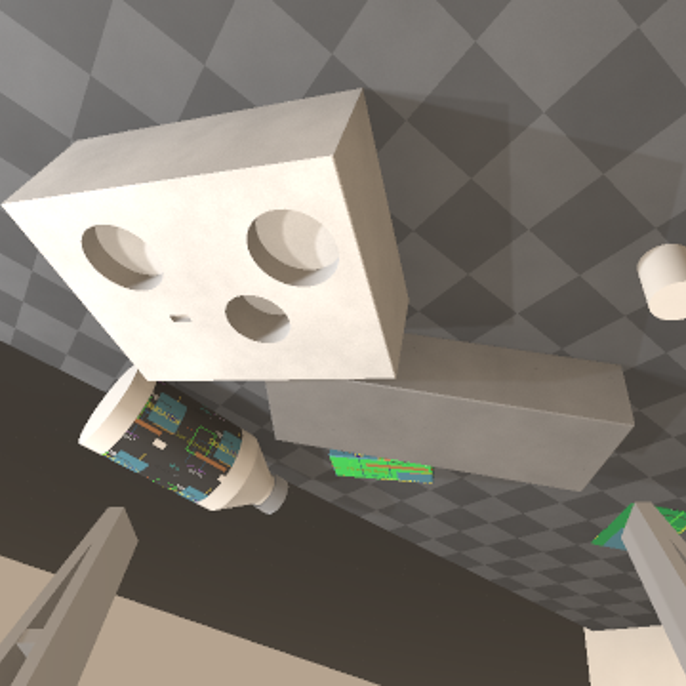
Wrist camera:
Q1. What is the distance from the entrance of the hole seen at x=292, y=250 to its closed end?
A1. 1.1 cm.

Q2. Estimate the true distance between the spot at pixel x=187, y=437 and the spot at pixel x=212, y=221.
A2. 20.6 cm.

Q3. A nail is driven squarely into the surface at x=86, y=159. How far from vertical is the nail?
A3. 90 deg.

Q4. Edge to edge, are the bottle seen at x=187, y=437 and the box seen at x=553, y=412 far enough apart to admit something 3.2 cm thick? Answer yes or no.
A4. Yes.

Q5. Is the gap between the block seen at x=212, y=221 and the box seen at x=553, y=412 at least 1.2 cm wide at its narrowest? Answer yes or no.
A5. No.

